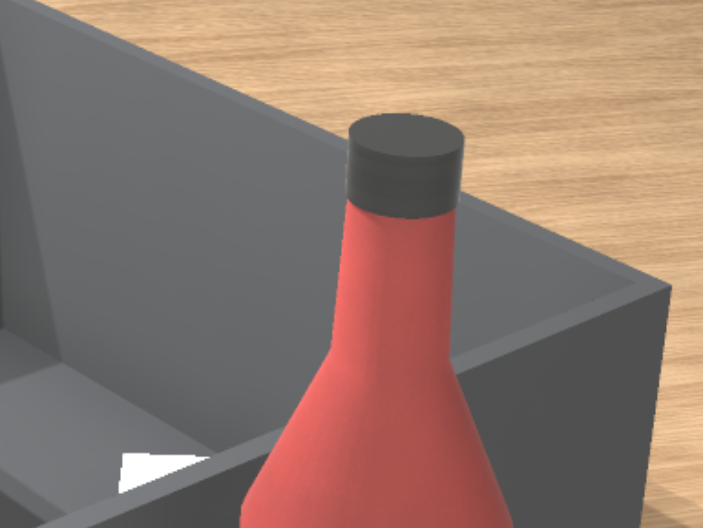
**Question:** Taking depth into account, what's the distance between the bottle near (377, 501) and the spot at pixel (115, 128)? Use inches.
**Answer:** The real-world distance between the bottle near (377, 501) and the spot at pixel (115, 128) is approximately 17.9 in.

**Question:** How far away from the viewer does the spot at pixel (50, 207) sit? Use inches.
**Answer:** The camera sees the spot at pixel (50, 207) at a depth of 43.5 in.

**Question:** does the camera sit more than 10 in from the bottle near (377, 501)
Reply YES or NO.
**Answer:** YES

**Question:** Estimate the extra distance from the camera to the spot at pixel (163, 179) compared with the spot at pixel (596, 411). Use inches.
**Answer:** How much farther the spot at pixel (163, 179) is than the spot at pixel (596, 411) from the camera: 7.5 in.

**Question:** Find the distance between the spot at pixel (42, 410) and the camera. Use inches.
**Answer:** Along the camera's viewing axis, the spot at pixel (42, 410) is 42.9 in out.

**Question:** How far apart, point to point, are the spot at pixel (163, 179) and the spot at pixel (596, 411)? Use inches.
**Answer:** A string stretched from the spot at pixel (163, 179) to the spot at pixel (596, 411) would measure 10.6 in.

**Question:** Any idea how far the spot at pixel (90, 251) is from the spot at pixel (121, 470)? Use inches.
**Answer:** The real-world distance between the spot at pixel (90, 251) and the spot at pixel (121, 470) is approximately 4.3 in.

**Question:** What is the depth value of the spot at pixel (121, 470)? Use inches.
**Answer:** The distance between the camera and the spot at pixel (121, 470) comes out to 41.1 in.

